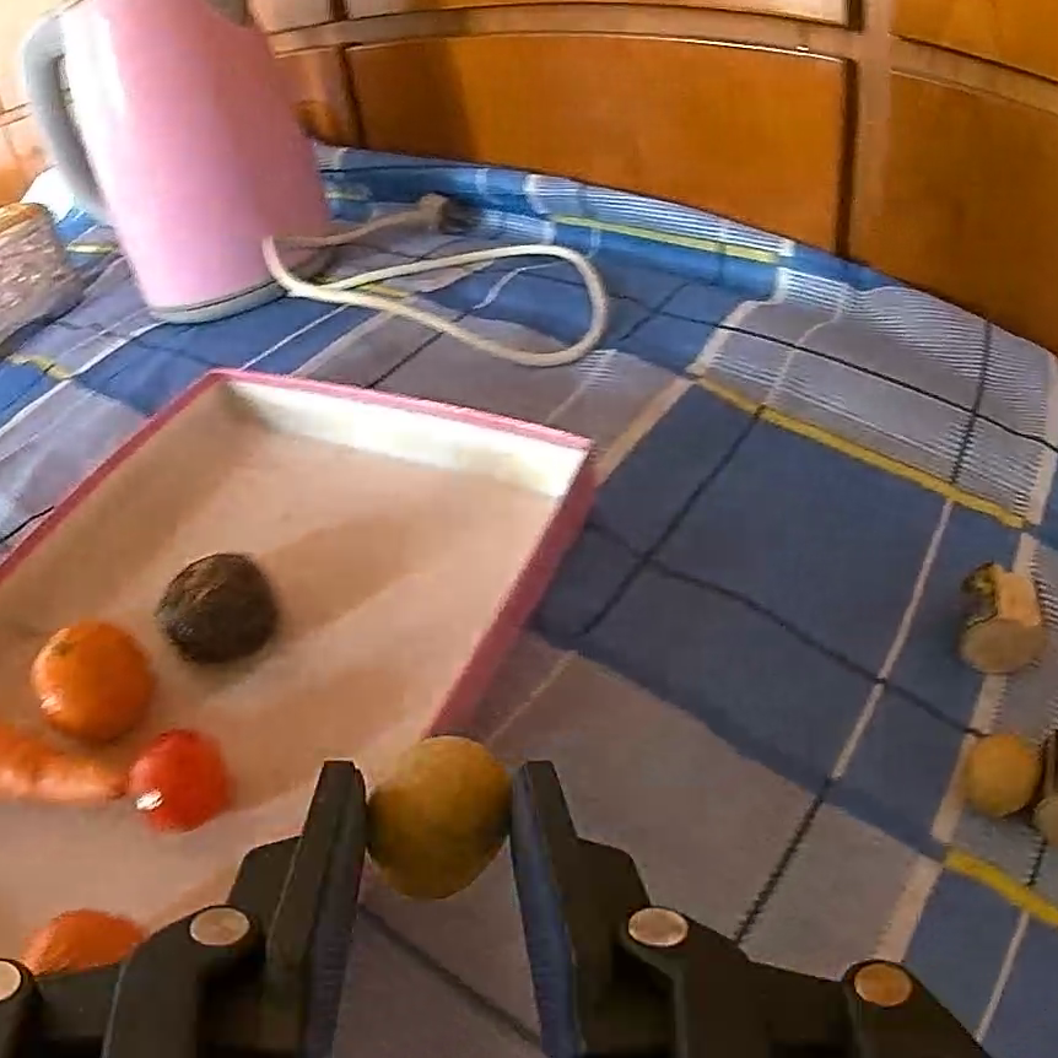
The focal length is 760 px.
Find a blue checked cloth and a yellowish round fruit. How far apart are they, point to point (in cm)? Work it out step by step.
Blue checked cloth: pixel (748, 691), depth ≈ 22.4 cm
Yellowish round fruit: pixel (441, 808), depth ≈ 11.4 cm
Gap across the image ≈ 9.8 cm
Depth gap = 22.4 − 11.4 = 11.0 cm
Total distance = √(gap across the image² + depth gap²) = √(9.8² + 11.0²) = 14.7 cm
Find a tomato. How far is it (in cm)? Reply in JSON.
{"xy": [182, 775], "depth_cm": 20.0}
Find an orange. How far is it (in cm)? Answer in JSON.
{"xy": [93, 675], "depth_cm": 22.0}
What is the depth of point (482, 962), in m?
0.177
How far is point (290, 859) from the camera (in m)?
0.093
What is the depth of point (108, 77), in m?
0.347
